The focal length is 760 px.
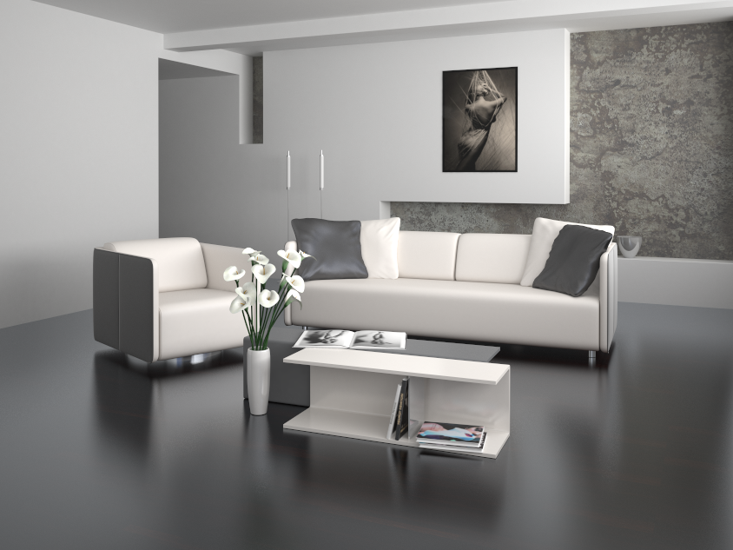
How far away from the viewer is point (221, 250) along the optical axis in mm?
5177

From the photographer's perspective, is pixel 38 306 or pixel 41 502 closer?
pixel 41 502

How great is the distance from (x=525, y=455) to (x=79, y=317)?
13.7ft

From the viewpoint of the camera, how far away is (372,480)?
2992 mm

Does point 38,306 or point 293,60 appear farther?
point 293,60

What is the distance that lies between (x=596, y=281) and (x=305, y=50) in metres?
4.30

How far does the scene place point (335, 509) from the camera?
9.01 feet

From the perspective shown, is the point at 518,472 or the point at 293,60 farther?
the point at 293,60

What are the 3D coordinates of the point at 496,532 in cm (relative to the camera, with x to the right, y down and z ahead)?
(42, 82, 259)

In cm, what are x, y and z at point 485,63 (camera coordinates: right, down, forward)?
(115, -203, 723)

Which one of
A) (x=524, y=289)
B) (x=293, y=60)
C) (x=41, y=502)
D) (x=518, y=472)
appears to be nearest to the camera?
(x=41, y=502)

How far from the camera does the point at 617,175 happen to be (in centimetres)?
715

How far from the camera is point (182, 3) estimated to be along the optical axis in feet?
19.1

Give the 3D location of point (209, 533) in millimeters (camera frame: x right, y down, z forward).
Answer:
(-504, 822, 2561)

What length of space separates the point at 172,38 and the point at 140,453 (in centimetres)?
494

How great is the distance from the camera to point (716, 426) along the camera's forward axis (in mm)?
3643

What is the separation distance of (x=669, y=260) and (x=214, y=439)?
16.0 feet

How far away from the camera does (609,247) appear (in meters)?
5.21

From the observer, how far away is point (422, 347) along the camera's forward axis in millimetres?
3758

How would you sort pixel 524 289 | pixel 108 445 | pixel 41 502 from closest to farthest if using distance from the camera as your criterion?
1. pixel 41 502
2. pixel 108 445
3. pixel 524 289

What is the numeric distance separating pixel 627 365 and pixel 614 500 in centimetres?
204

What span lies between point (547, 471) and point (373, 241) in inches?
118

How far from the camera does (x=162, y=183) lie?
8.94m
